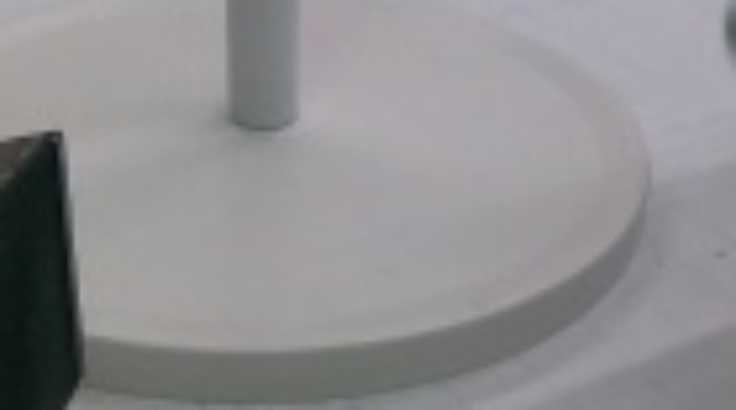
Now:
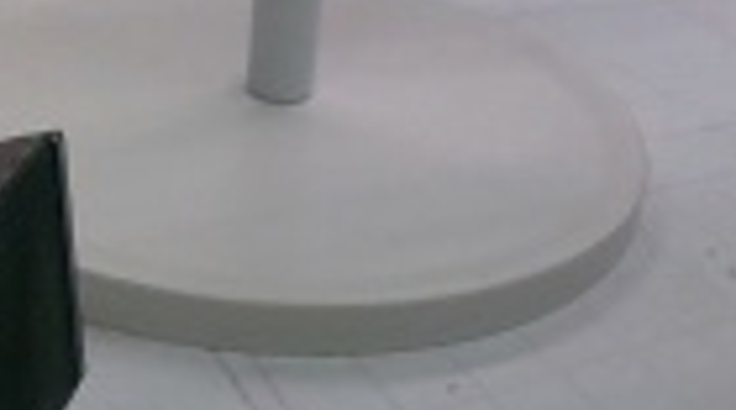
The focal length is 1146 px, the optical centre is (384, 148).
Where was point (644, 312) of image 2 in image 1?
[652, 326]
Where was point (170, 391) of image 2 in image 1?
out of view
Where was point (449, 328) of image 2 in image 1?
[447, 361]
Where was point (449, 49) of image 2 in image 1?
[438, 57]
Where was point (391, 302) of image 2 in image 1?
[384, 339]
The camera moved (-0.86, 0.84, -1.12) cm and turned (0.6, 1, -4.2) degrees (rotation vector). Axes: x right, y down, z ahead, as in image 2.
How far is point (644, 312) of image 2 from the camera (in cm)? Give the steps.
In image 1: (652, 326)
Lens distortion: small
Without the rotation = (652, 326) rotated by (-0.6, -1, 4.2) degrees = (617, 356)
Disparity in y = 356 − 312 = 44 px
Pixels from centre = 356 − 148 = 208 px
Depth = (focal length × move down − pixels from centre × move ahead) ÷ disparity = (1146 × 0.84 − 208 × (-1.12)) ÷ 44 = (962.64 − (-232.96)) ÷ 44 = 1195.6 ÷ 44 = 27.2 cm
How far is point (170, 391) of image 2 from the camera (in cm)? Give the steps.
In image 1: out of view, so can't triangulate
Depth ≈ 22.4 cm
